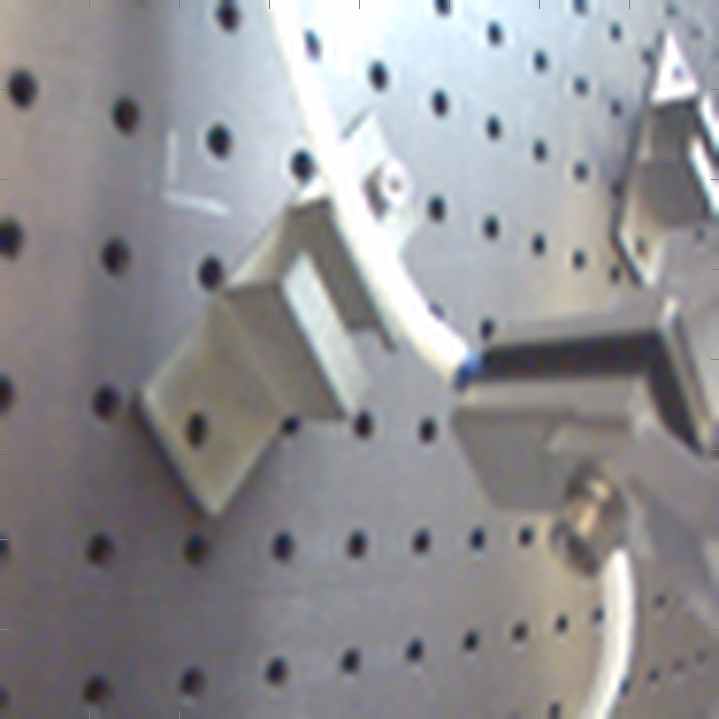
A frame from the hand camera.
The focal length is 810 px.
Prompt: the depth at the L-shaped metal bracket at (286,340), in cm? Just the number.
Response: 17.4

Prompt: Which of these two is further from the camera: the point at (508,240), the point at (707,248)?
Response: point at (707,248)

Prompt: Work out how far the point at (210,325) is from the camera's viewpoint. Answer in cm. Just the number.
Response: 18.1

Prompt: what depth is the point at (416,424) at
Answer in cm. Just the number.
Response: 22.7

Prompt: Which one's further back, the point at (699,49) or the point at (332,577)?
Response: point at (699,49)

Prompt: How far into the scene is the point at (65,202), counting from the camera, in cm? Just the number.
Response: 16.2

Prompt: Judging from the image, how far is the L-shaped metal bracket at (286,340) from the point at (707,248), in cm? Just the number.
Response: 25.0

